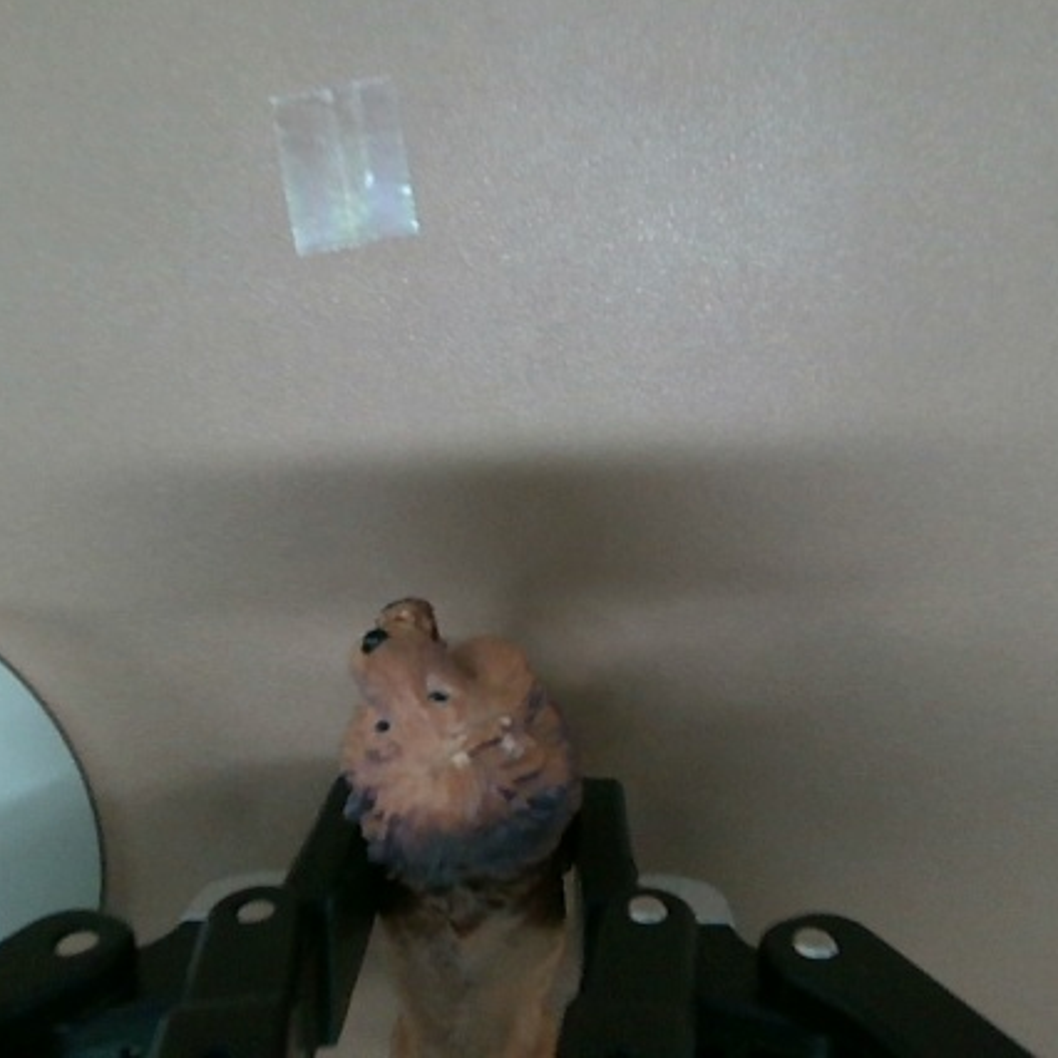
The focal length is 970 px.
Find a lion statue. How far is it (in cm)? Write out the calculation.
Position in the image: (455, 773)
Edge pixels: (362, 829), (570, 826)
Span in the image = sqrt((570 - 362)**2 + (829 - 826)**2) = 208 px
True span ~ 2.8 cm
Distance from the camera = focal length * true span / span in the image = 970 * 2.8 / 208 = 13.1 cm
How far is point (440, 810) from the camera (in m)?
0.12
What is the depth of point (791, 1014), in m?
0.10
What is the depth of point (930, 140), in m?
0.17
